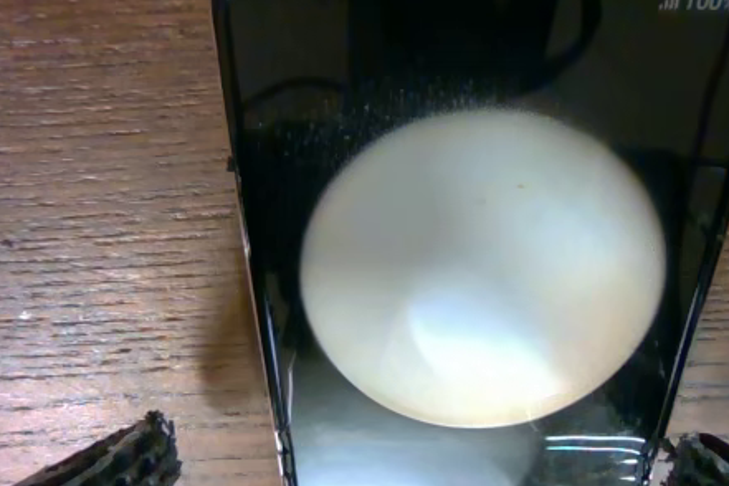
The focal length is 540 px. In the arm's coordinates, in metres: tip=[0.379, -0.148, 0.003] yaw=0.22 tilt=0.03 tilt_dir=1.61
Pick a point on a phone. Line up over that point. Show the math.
Phone: at (625, 52)
Where the gripper would land: (429, 433)
Offset right in the image ≈ 0.025 m
Offset up in the image ≈ 0.067 m
Image right, in the arm's axes = (cos(yaw), sin(yaw)) = (cos(0.22), sin(0.22)) = (0.976, 0.218)
Image up, in the arm's axes = (-sin(yaw), cos(yaw)) = (-0.218, 0.976)
Move = offset right × image right + offset up × image up = 0.025 × (0.976, 0.218) + 0.067 × (-0.218, 0.976) = (0.010, 0.071) m
Target = tip + move = (0.379, -0.148) + (0.010, 0.071) = (0.389, -0.077) m
Distance to move = √(0.010² + 0.071²) = 0.072 m
Lined up before the move (within 0.02 m)? 0.072 ≥ 0.02, so no
